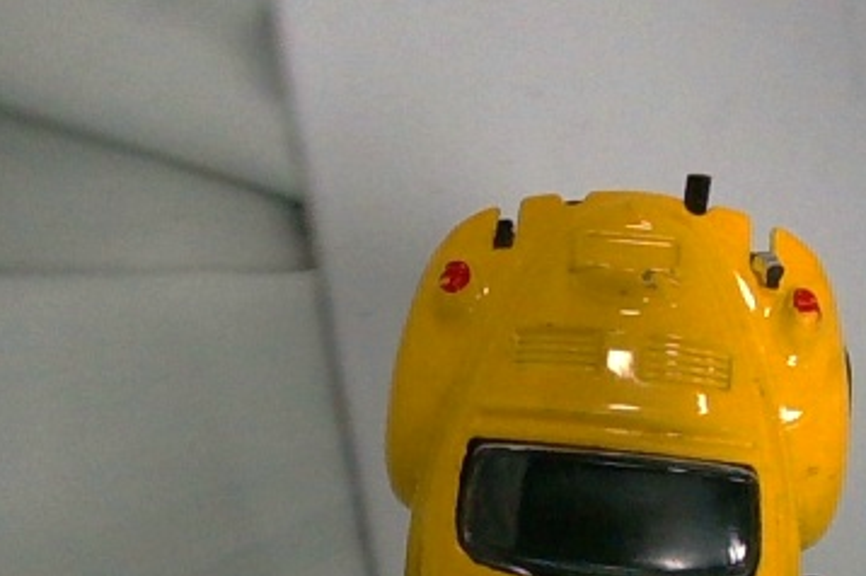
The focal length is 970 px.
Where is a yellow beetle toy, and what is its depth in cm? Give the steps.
Location: (615, 553)
Edge pixels: (410, 562), (799, 562)
Apparent span = 799 - 410 = 389 px
Real span ≈ 3.5 cm
Depth = focal length · real span / apparent span = 970 · 3.5 / 389 = 8.7 cm
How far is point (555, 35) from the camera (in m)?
0.265
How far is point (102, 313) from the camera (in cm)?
21.9
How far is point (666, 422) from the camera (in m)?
0.084
